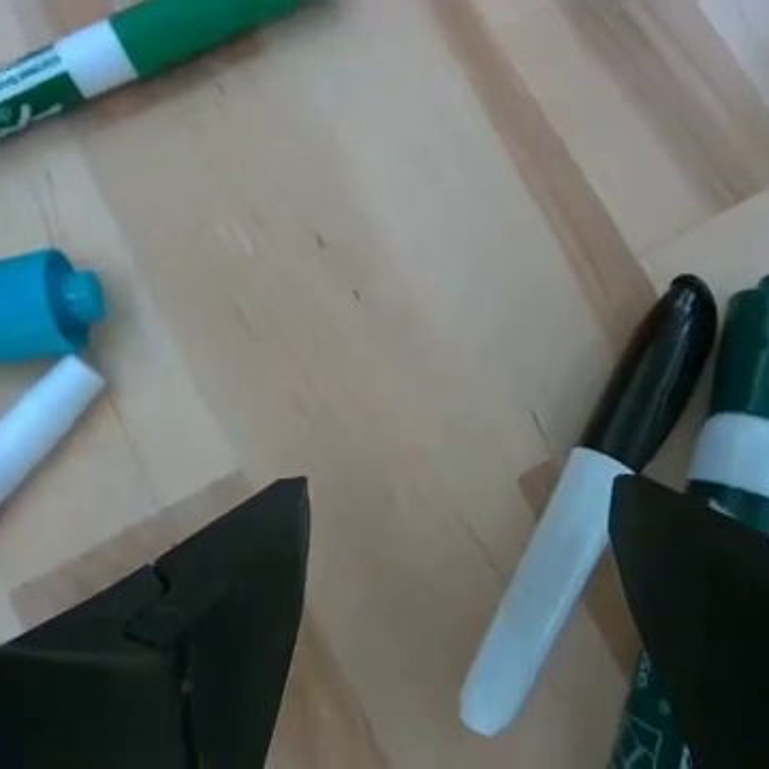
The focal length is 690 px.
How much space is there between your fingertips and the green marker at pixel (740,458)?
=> Approximately 4.7 centimeters.
